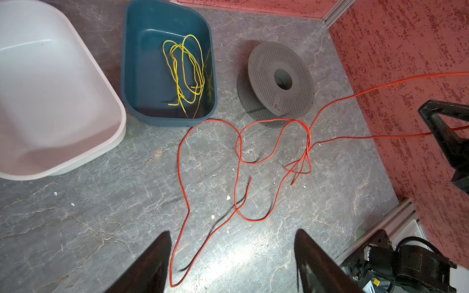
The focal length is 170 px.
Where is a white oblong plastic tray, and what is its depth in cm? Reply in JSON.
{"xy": [62, 112], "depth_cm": 28.5}
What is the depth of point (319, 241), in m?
0.422
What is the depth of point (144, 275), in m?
0.067
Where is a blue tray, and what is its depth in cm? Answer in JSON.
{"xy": [157, 20], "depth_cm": 36.7}
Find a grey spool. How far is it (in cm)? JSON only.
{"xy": [287, 66], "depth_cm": 43.0}
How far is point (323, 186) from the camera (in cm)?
46.8
